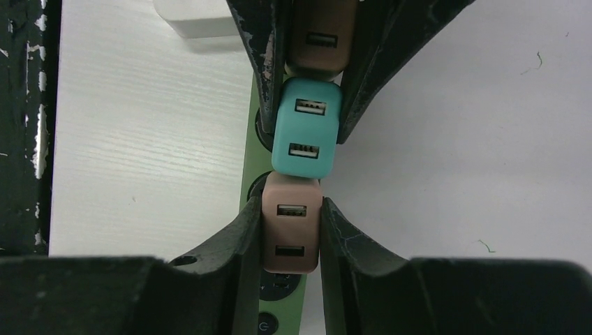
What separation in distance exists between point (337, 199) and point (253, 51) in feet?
0.44

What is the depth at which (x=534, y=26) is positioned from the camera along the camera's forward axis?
0.20 meters

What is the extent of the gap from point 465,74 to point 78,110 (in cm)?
25.3

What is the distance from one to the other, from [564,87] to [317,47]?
200 mm

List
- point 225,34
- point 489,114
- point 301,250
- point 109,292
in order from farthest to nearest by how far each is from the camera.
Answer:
point 489,114
point 225,34
point 301,250
point 109,292

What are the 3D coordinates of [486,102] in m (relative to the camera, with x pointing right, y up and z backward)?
(0.132, 0.045, -0.205)

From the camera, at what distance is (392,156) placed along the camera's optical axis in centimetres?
20.7

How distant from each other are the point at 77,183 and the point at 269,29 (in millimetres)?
180

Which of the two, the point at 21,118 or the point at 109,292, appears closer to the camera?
the point at 109,292

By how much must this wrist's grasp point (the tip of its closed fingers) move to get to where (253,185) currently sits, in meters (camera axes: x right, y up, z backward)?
(-0.022, 0.007, -0.023)

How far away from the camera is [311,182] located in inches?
5.12

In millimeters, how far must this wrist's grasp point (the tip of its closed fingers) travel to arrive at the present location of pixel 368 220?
86

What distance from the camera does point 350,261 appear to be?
0.237 ft

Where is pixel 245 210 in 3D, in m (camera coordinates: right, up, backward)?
(-0.020, -0.017, -0.121)

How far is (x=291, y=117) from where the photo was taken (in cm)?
11.8

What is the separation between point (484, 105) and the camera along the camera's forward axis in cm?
20.6

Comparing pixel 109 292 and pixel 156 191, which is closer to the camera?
pixel 109 292

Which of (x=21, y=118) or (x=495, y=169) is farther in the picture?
(x=495, y=169)

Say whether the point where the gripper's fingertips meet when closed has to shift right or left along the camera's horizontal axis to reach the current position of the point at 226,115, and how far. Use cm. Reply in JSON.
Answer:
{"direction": "left", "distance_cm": 4.2}

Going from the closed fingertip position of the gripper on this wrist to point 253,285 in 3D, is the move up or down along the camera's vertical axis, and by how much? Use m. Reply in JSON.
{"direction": "down", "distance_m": 0.019}

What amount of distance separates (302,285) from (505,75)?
0.19m

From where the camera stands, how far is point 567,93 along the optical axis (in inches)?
8.20

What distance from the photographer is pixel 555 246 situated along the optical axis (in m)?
0.23

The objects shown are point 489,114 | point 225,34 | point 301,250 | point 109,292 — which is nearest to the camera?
point 109,292

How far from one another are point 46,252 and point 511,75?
1.108ft

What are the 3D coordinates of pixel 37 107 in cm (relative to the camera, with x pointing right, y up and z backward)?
(-16.0, 3.8, -18.6)

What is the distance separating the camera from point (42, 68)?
0.598ft
